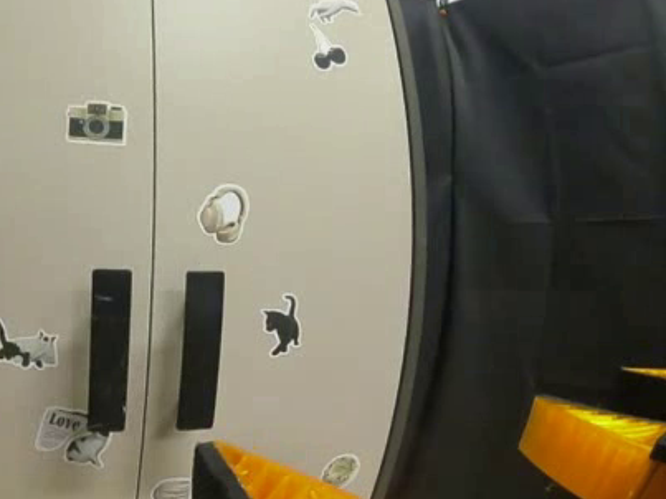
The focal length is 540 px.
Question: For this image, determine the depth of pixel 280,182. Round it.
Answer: Looks like 18 in.

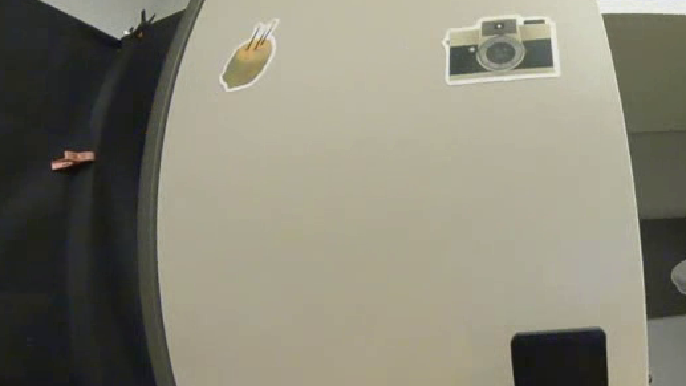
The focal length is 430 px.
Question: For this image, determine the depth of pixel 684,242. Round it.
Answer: Looks like 13 in.

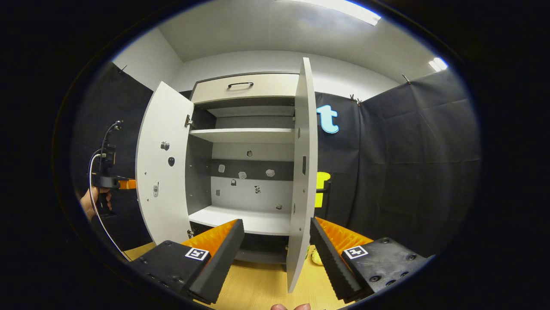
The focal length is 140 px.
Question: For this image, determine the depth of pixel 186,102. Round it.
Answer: Looks like 9 in.

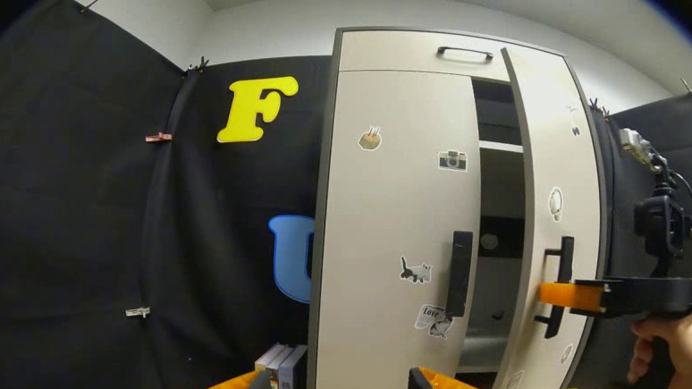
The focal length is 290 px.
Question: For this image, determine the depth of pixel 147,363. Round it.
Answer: Looks like 28 in.

